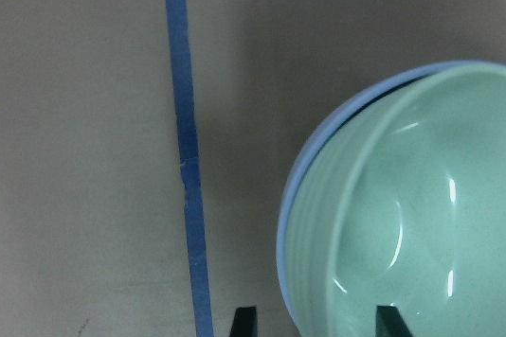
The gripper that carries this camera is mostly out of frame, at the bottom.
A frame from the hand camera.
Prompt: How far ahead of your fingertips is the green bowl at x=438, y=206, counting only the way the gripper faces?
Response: roughly 8.5 cm

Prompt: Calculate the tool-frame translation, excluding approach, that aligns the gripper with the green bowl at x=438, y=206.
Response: right by 7.2 cm and up by 3.1 cm

